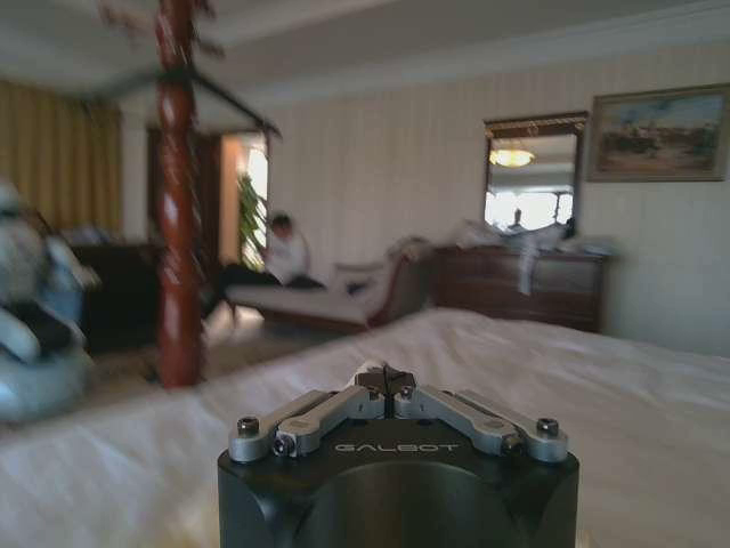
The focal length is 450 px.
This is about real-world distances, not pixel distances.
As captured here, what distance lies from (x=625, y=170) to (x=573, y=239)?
1.922 ft

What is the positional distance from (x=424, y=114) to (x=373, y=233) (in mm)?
1152

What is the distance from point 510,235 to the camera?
10.500 ft

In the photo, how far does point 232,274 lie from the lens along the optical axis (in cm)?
422.5

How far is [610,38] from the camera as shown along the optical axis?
3.148 m

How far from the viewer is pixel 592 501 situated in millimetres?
533

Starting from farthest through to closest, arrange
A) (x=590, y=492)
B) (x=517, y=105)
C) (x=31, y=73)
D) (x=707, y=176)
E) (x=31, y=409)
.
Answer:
(x=31, y=73)
(x=517, y=105)
(x=707, y=176)
(x=31, y=409)
(x=590, y=492)

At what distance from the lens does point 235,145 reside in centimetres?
529.3

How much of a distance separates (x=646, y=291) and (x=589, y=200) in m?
0.759

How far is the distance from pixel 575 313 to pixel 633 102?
155.4cm

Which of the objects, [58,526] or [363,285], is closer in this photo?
[58,526]

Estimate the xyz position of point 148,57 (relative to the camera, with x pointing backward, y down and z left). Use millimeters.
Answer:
(-4115, -2049, 1967)

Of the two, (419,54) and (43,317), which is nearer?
(43,317)

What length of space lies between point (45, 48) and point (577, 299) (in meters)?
4.960

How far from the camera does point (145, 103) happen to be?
471.3 centimetres

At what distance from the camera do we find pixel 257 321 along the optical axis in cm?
465.4

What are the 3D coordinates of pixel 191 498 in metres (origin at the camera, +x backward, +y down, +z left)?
(-0.508, 0.253, 0.194)

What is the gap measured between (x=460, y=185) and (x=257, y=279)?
6.741 feet

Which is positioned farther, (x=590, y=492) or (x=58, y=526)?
(x=590, y=492)

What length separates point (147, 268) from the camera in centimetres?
346.1

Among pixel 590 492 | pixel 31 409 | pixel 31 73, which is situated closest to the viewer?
pixel 590 492

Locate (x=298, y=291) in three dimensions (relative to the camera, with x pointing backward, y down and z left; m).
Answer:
(-4.198, 0.131, 0.581)

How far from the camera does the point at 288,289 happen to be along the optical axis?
431.6 cm
